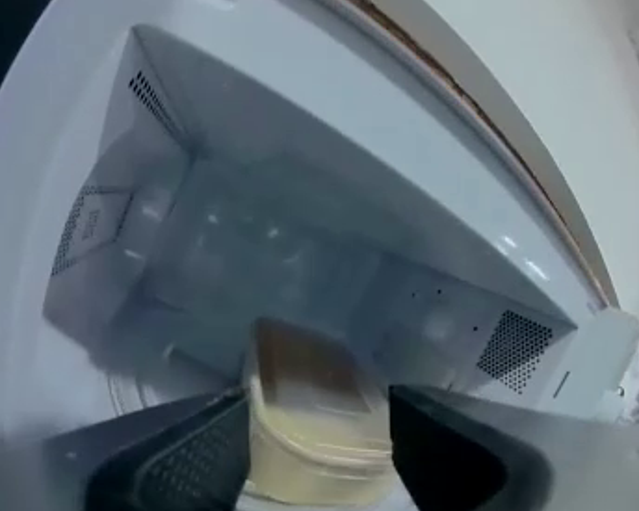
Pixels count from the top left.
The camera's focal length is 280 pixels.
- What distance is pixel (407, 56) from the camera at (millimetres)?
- That's 67 millimetres.
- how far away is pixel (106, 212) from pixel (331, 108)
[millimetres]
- Roughly 191 millimetres in a straight line.
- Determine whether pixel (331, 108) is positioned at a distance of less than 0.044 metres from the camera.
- nope
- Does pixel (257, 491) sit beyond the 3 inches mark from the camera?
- yep
